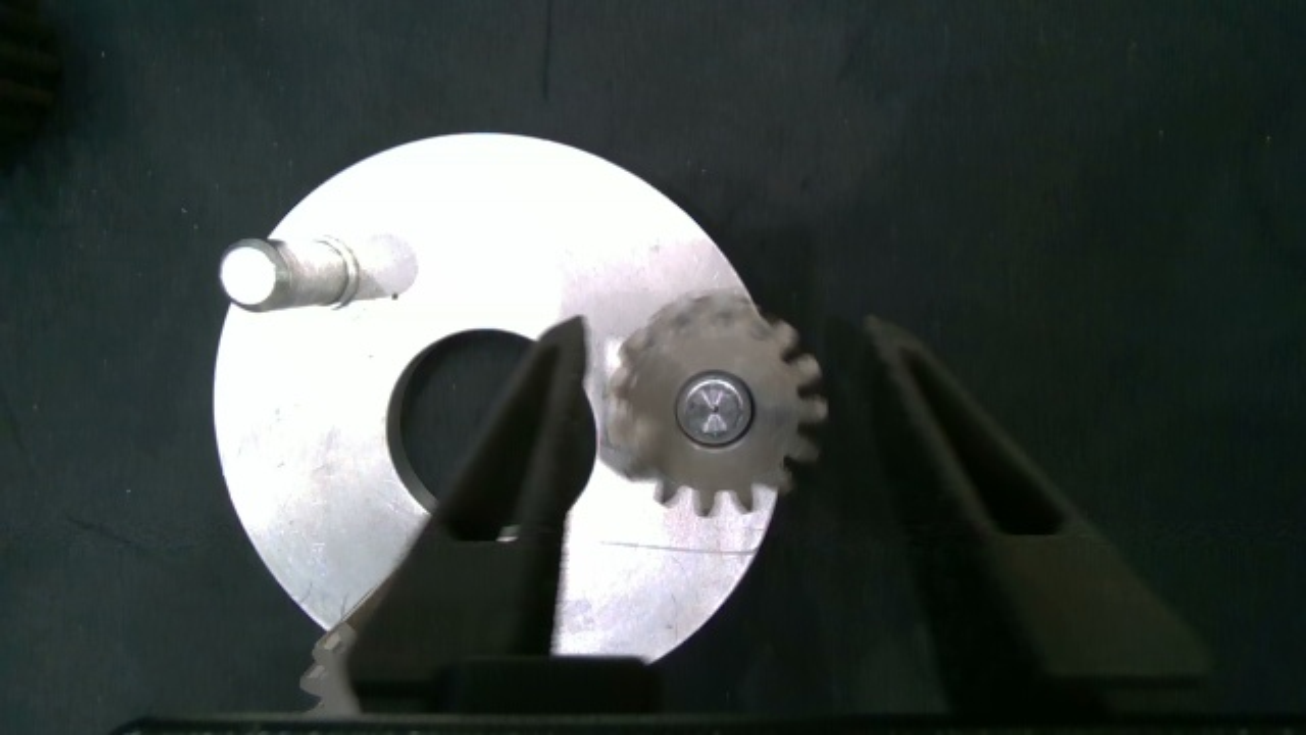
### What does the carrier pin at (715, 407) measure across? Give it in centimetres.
1.3 cm

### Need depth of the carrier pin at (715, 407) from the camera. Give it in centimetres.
11.4 cm

